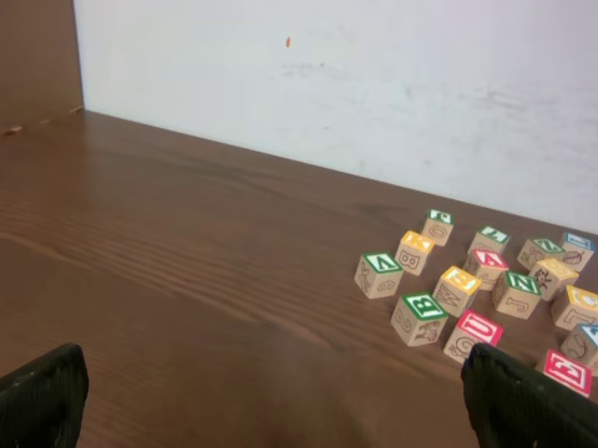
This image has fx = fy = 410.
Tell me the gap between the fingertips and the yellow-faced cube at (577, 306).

0.385 meters

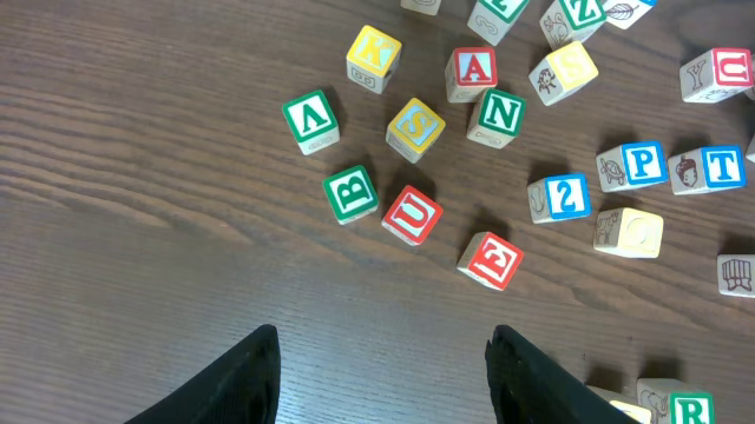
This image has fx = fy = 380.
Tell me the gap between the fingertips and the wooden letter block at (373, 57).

0.224 meters

